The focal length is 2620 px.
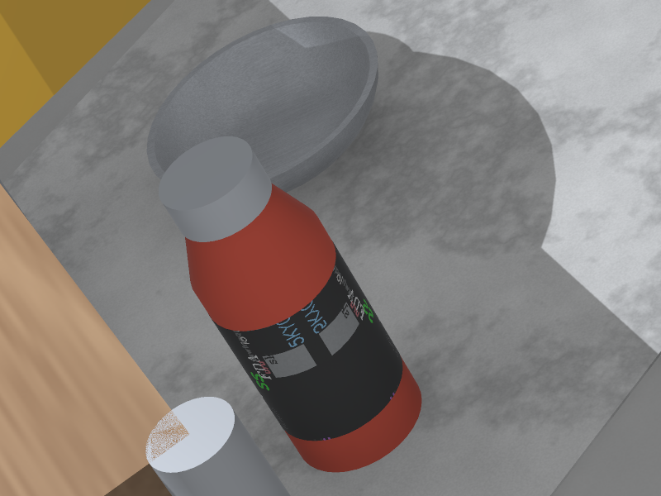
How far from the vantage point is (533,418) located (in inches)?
30.77

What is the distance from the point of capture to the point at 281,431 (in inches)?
32.53

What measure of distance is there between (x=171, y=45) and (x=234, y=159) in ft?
0.904

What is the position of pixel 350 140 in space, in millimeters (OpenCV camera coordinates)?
(7, -37, 899)

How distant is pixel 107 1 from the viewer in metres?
1.417

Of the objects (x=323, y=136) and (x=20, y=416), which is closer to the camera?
(x=20, y=416)

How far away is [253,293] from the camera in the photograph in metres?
0.753

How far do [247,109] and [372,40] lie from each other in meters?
0.061

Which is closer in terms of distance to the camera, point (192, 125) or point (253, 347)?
point (253, 347)

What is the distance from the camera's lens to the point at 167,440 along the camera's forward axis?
449 mm

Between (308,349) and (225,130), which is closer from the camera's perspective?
(308,349)

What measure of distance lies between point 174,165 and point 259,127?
7.35 inches

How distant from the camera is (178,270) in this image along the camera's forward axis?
0.911 metres

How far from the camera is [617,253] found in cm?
81.9

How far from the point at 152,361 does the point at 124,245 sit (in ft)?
0.225

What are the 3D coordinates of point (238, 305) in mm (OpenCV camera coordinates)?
(-27, 17, 756)

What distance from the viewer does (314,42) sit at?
94.6 cm
